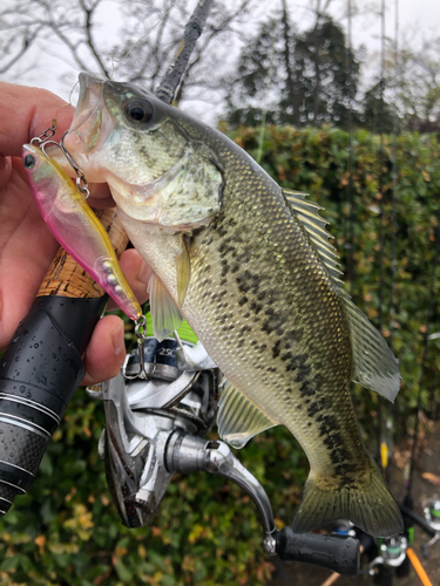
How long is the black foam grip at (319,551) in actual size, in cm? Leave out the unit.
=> 4.2
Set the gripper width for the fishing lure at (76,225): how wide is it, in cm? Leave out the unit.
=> 1.5
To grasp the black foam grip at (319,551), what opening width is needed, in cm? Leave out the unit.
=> 1.5
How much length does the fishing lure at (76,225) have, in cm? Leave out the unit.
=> 7.0
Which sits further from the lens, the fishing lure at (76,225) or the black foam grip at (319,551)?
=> black foam grip
